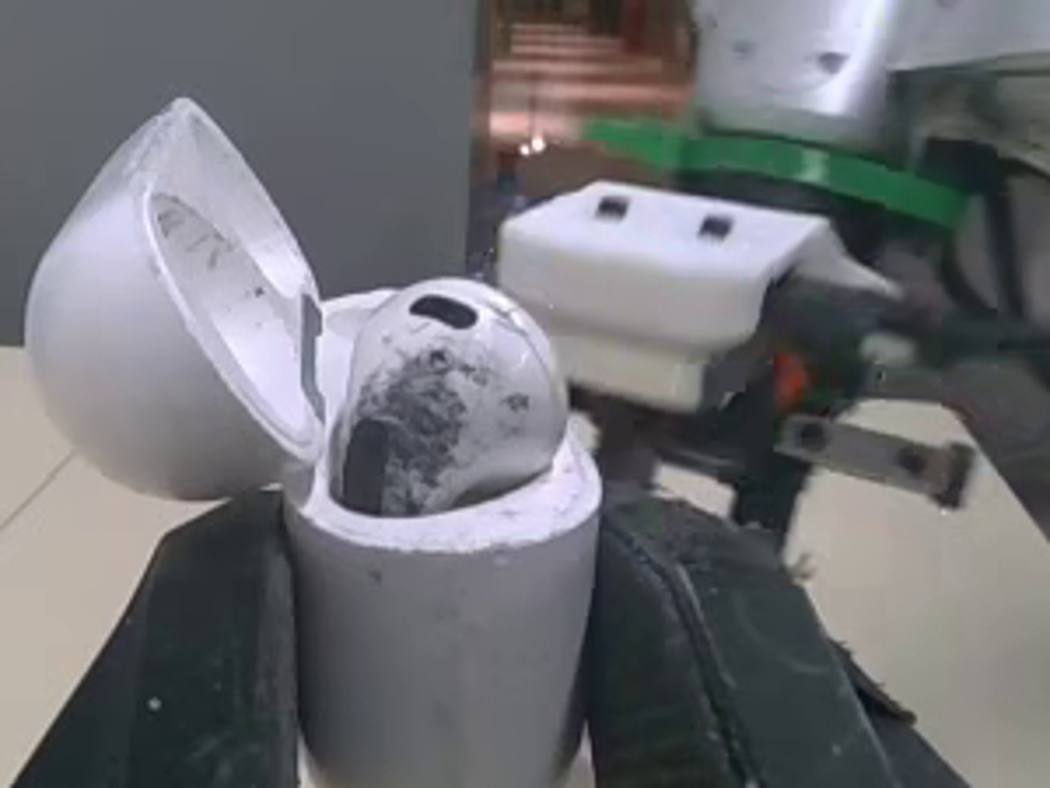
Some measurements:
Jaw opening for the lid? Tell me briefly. In reality, the lid is 0.021 m wide.
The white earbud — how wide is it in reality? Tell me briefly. Measured across, the white earbud comes to 0.013 m.
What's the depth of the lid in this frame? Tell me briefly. Seen from the camera, the lid lies at a depth of 0.083 m.
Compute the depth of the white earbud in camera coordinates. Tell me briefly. The distance between the lens and the white earbud is 0.083 m.
